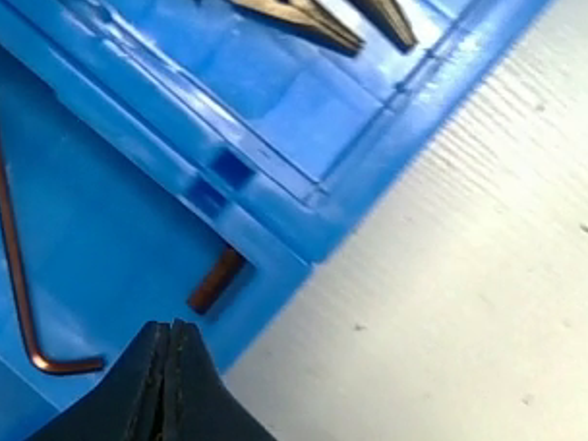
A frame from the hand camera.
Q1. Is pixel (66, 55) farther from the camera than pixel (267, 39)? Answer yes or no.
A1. no

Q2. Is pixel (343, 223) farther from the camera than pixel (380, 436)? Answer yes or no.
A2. no

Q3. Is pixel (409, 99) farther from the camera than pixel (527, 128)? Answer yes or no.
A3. no

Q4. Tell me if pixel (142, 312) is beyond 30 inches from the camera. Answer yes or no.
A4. no

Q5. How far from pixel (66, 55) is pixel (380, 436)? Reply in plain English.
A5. Around 8.2 inches.

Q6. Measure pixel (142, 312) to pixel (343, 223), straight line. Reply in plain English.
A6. approx 5.7 inches

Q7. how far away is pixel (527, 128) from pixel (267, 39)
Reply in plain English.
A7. About 4.3 inches apart.

